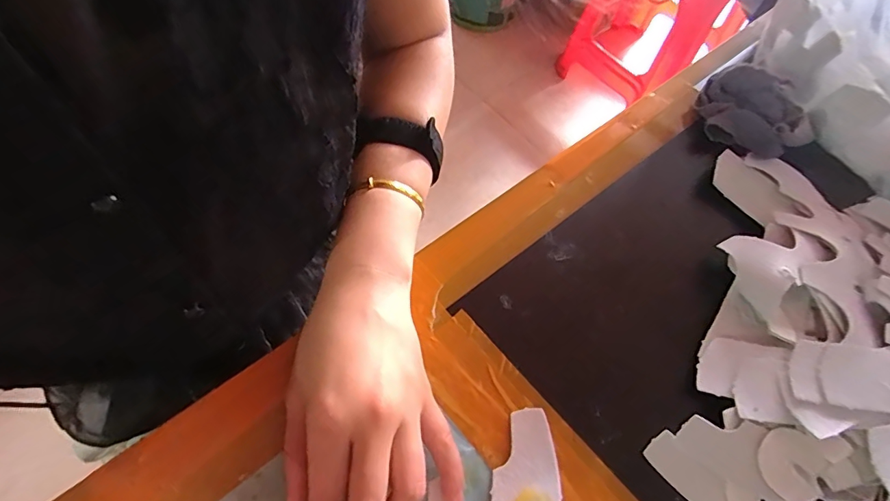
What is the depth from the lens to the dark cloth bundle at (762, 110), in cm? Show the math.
Opposite edges: (697, 113), (806, 114)
Actual size across the line of sight ≈ 8.9 cm
Apparent size = √((806 − 697)² + (114 − 113)²) = 109 px
Focal length ≈ 460 px
Depth = focal length × actual size ÷ apparent size = 460 × 8.9 ÷ 109 = 37.6 cm
